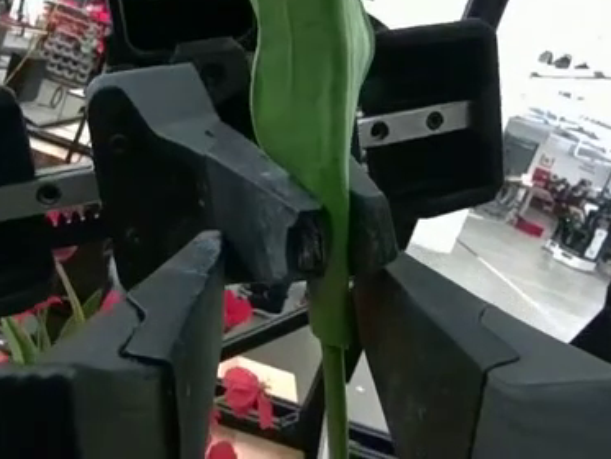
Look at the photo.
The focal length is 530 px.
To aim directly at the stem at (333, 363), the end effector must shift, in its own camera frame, down.
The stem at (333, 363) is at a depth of 0.101 m.
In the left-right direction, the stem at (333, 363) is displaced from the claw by 0.006 m to the right.
